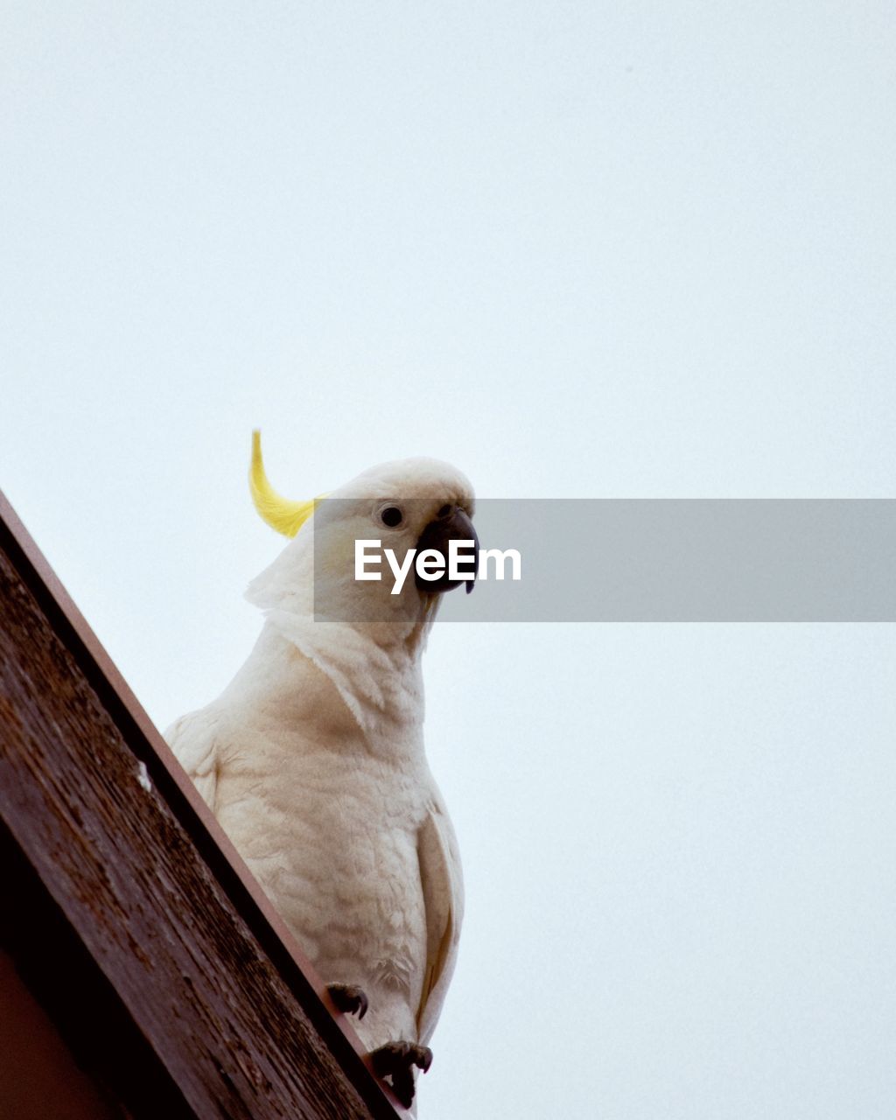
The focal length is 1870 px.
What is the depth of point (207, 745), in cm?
92.7
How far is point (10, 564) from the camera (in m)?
0.591
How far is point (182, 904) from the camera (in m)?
0.607
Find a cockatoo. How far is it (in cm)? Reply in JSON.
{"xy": [345, 752], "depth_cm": 93.7}
